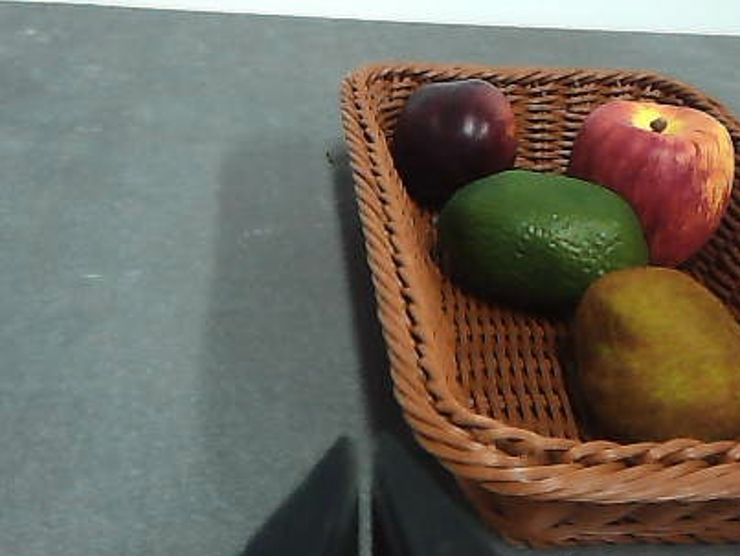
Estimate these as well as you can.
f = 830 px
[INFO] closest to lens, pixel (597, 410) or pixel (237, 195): pixel (597, 410)
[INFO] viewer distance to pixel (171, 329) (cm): 34.1
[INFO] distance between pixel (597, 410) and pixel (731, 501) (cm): 5.5
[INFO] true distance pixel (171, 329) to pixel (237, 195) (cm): 11.9
